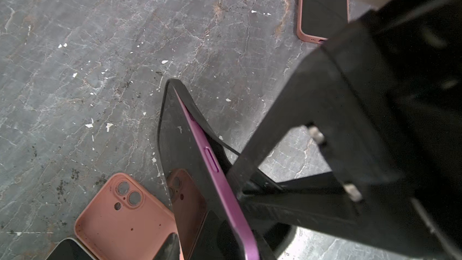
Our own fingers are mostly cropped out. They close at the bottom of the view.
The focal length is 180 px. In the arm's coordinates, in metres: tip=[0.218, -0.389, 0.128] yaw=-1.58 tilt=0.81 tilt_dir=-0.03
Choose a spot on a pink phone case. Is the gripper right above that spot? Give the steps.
Pink phone case: pixel (125, 224)
Spot straight below the gripper: (211, 227)
Gap right in the picture ≈ -0.094 m
Gap up in the picture ≈ 0.004 m
Picture right, in the arm's axes = (cos(yaw), sin(yaw)) = (cos(-1.58), sin(-1.58)) = (-0.009, -1.000)
Picture up, in the arm's axes = (-sin(yaw), cos(yaw)) = (1.000, -0.009)
Move = gap right * picture right + gap up * picture up = -0.094 * (-0.009, -1.000) + 0.004 * (1.000, -0.009) = (0.005, 0.094) m
Target = tip + move = (0.218, -0.389) + (0.005, 0.094) = (0.223, -0.295) m
Distance to move = sqrt(0.005^2 + 0.094^2) = 0.094 m
Lined up (within 0.02 m)? 0.094 >= 0.02, so no
